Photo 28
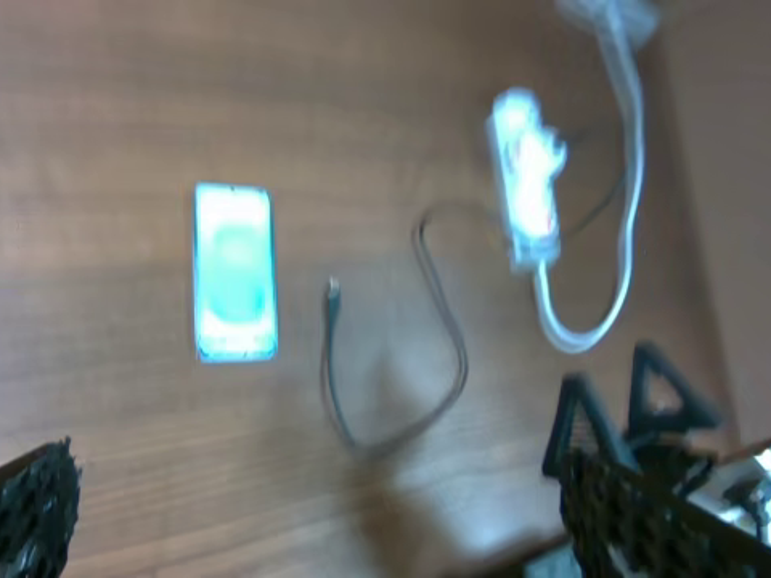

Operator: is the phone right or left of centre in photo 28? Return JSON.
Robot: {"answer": "left"}
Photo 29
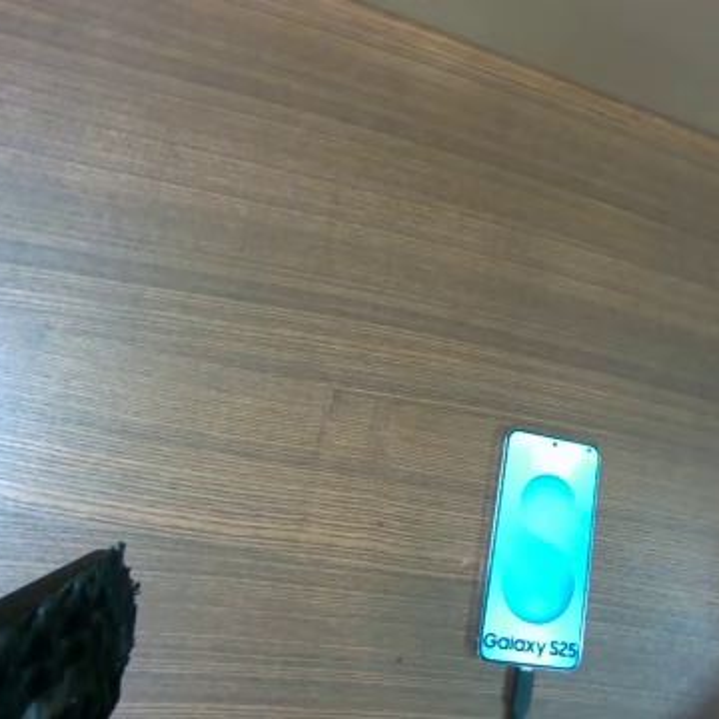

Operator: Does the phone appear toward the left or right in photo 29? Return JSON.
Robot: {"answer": "right"}
